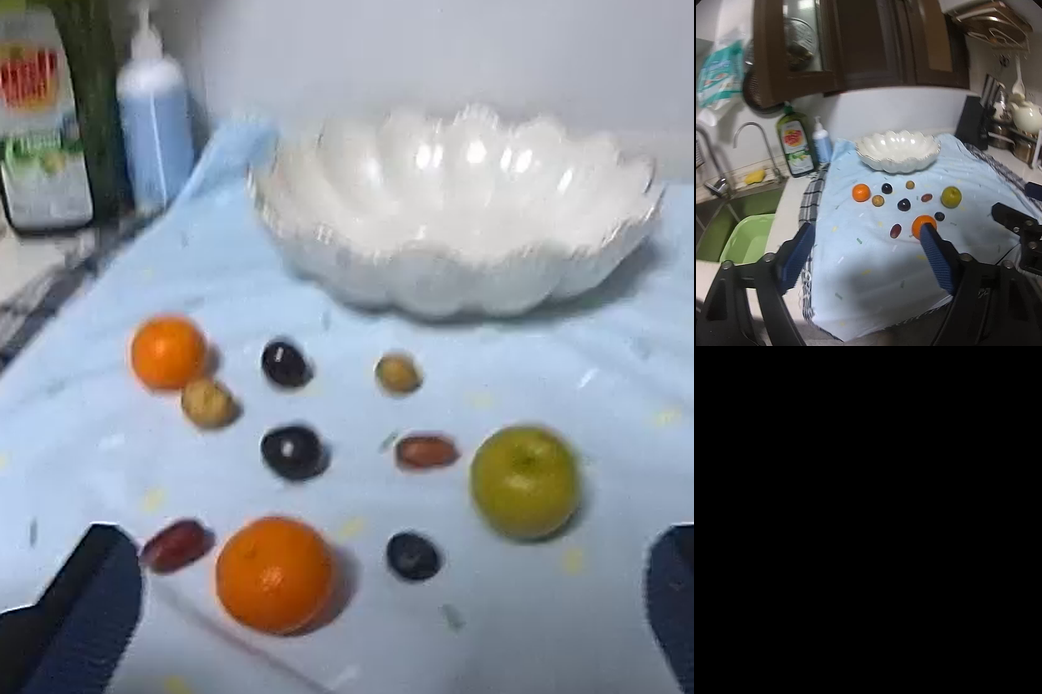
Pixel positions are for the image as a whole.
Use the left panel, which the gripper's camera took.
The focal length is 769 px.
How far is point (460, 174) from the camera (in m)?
0.629
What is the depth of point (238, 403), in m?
0.405
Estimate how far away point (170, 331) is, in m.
0.411
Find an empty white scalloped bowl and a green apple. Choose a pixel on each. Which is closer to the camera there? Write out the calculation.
Empty white scalloped bowl: at (459, 209), depth ≈ 60.8 cm
Green apple: at (521, 479), depth ≈ 30.0 cm
Compare the depths: 30.0 < 60.8
Closer to the camera: green apple
